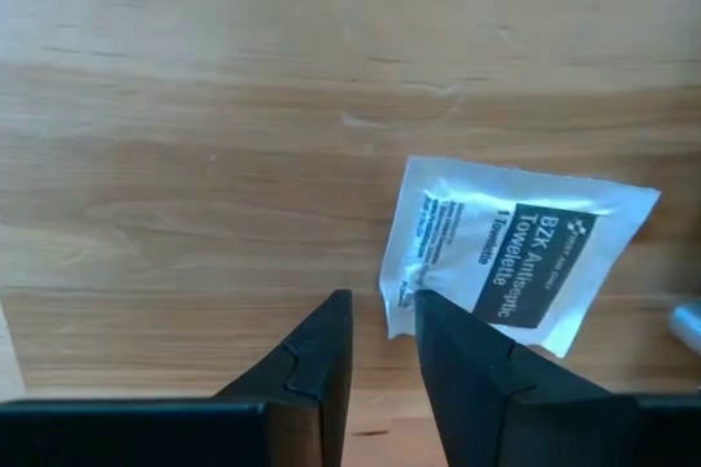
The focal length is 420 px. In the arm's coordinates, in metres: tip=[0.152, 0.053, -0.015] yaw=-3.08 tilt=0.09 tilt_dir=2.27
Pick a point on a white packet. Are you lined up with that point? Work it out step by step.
White packet: pixel (510, 239)
Going straight down, the gripper lands at: (390, 306)
Offset right in the picture ≈ 0.026 m
Offset up in the picture ≈ 0.021 m
Picture right, in the arm's axes = (cos(yaw), sin(yaw)) = (cos(-3.08), sin(-3.08)) = (-0.998, -0.062)
Picture up, in the arm's axes = (-sin(yaw), cos(yaw)) = (0.062, -0.998)
Move = offset right · picture right + offset up · picture up = 0.026 · (-0.998, -0.062) + 0.021 · (0.062, -0.998) = (-0.025, -0.023) m
Target = tip + move = (0.152, 0.053) + (-0.025, -0.023) = (0.127, 0.030) m
Length of the move = √((-0.025)² + (-0.023)²) = 0.034 m
Lined up (within 0.02 m)? 0.034 ≥ 0.02, so no
